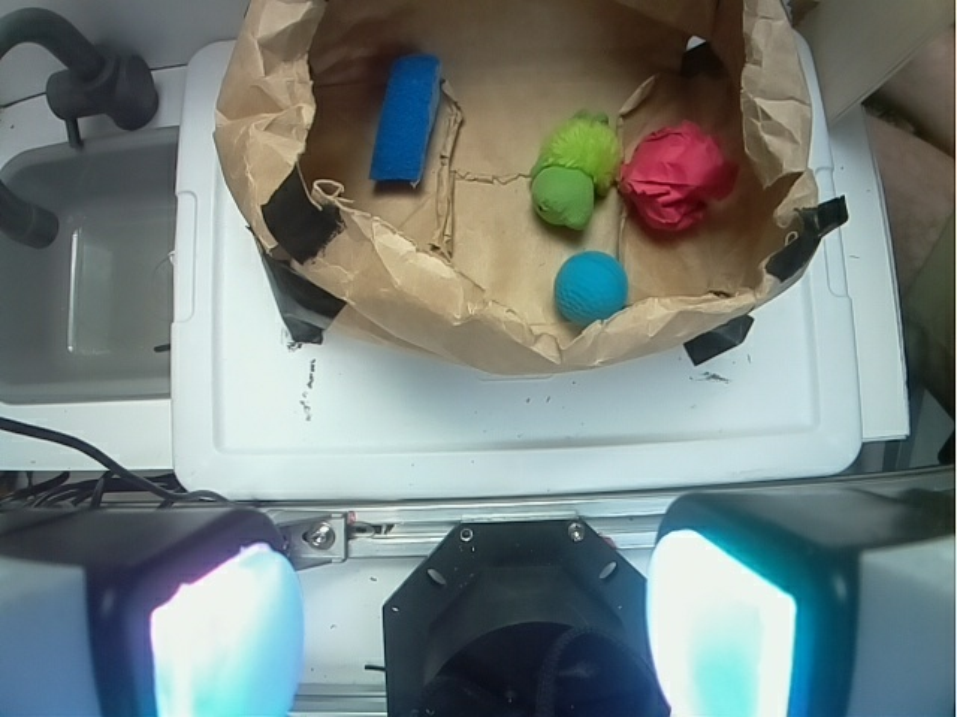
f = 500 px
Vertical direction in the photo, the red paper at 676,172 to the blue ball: down.
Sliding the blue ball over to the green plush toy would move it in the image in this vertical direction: up.
